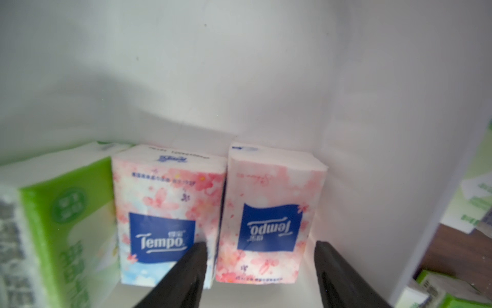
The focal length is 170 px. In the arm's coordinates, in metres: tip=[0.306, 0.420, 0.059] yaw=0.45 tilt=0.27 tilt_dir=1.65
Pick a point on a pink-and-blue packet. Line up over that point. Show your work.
Pink-and-blue packet: pixel (164, 213)
Spot straight below the gripper: (259, 254)
Gap right in the picture ~ -0.047 m
Gap up in the picture ~ 0.026 m
Picture right, in the arm's axes = (cos(yaw), sin(yaw)) = (cos(0.45), sin(0.45)) = (0.900, 0.435)
Picture up, in the arm's axes = (-sin(yaw), cos(yaw)) = (-0.435, 0.900)
Move = gap right * picture right + gap up * picture up = -0.047 * (0.900, 0.435) + 0.026 * (-0.435, 0.900) = (-0.054, 0.003) m
Goal = tip + move = (0.306, 0.420) + (-0.054, 0.003) = (0.252, 0.423) m
Distance to move = sqrt((-0.054)**2 + 0.003**2) = 0.054 m
Lined up before moving (within 0.02 m)? 0.054 >= 0.02, so no
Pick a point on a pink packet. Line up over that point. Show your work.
Pink packet: pixel (268, 221)
Spot straight below the gripper: (259, 254)
Gap right in the picture ~ 0.004 m
Gap up in the picture ~ 0.020 m
Picture right, in the arm's axes = (cos(yaw), sin(yaw)) = (cos(0.45), sin(0.45)) = (0.900, 0.435)
Picture up, in the arm's axes = (-sin(yaw), cos(yaw)) = (-0.435, 0.900)
Move = gap right * picture right + gap up * picture up = 0.004 * (0.900, 0.435) + 0.020 * (-0.435, 0.900) = (-0.005, 0.020) m
Goal = tip + move = (0.306, 0.420) + (-0.005, 0.020) = (0.301, 0.440) m
Distance to move = sqrt((-0.005)**2 + 0.020**2) = 0.021 m
Lined up before moving (within 0.02 m)? 0.021 >= 0.02, so no
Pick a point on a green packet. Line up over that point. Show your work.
Green packet: pixel (66, 213)
Spot straight below the gripper: (259, 254)
Gap right in the picture ~ -0.076 m
Gap up in the picture ~ 0.036 m
Picture right, in the arm's axes = (cos(yaw), sin(yaw)) = (cos(0.45), sin(0.45)) = (0.900, 0.435)
Picture up, in the arm's axes = (-sin(yaw), cos(yaw)) = (-0.435, 0.900)
Move = gap right * picture right + gap up * picture up = -0.076 * (0.900, 0.435) + 0.036 * (-0.435, 0.900) = (-0.084, -0.001) m
Goal = tip + move = (0.306, 0.420) + (-0.084, -0.001) = (0.222, 0.419) m
Distance to move = sqrt((-0.084)**2 + (-0.001)**2) = 0.084 m
Lined up before moving (within 0.02 m)? 0.084 >= 0.02, so no
